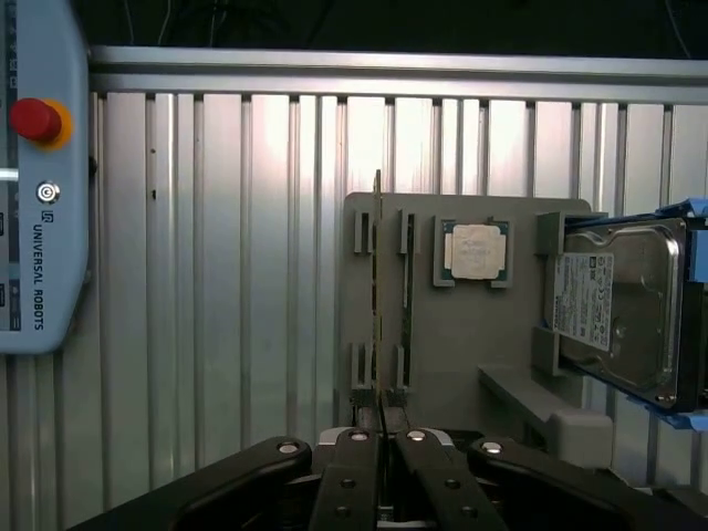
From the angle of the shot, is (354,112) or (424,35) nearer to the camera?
(354,112)

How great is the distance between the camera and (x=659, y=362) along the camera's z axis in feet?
0.74

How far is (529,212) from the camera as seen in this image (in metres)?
0.36

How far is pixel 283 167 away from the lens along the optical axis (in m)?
0.36

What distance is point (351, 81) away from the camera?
36.4 cm

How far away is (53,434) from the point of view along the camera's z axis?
1.207 ft

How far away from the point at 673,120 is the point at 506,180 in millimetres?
155

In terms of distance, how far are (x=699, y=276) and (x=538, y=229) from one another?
153 millimetres

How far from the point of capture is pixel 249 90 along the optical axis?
0.36m

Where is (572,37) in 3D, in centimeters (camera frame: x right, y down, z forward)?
(60.0, -63.9, 117.6)

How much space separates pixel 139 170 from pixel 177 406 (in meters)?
0.20

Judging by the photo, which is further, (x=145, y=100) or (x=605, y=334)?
(x=145, y=100)

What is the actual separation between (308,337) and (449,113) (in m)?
0.22

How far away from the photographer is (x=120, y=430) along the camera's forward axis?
37.0cm

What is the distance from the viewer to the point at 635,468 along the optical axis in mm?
381

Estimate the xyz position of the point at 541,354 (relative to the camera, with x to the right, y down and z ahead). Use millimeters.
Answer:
(153, 68, 351)

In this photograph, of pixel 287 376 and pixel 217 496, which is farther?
pixel 287 376

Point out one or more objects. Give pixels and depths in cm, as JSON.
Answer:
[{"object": "teach pendant", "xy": [40, 222], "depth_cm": 32.3}]
